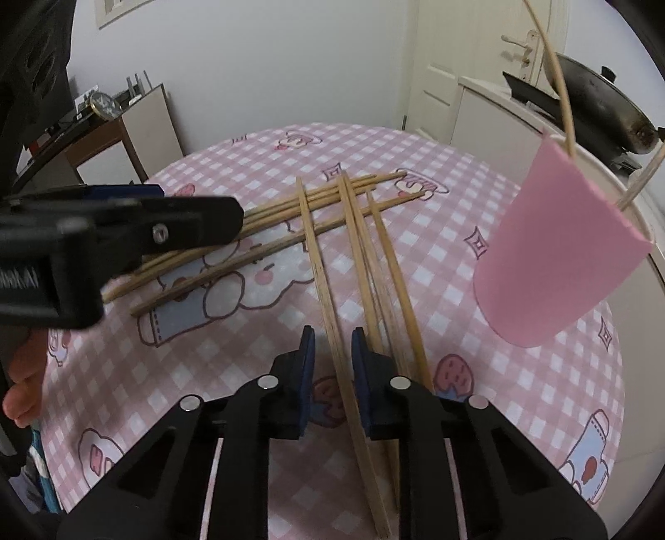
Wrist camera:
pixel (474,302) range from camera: 5.8 inches
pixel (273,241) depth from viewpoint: 6.8 inches
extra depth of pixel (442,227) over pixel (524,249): 3.3 inches
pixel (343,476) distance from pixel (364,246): 5.5 inches
